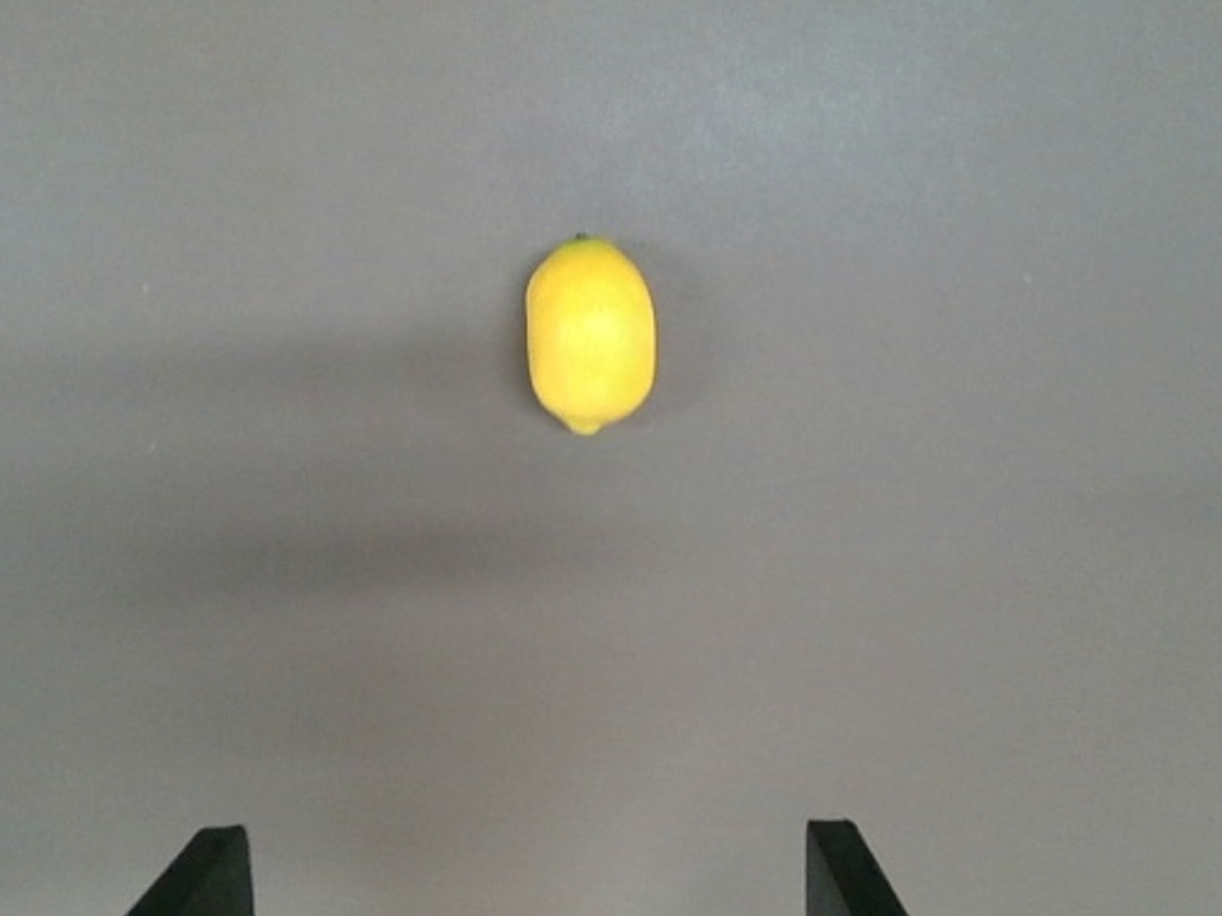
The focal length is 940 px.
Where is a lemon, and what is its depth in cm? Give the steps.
Position in the image: (589, 297)
Endpoints: (586, 236), (595, 430)
Size in pixels = √((595 - 586)² + (430 - 236)²) = 194 px
Real size ≈ 8.9 cm
Depth = focal length · real size / size in pixels = 940 · 8.9 / 194 = 43.1 cm
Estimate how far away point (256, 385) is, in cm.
48.0
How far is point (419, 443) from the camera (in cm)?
49.0
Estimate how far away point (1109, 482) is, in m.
0.496
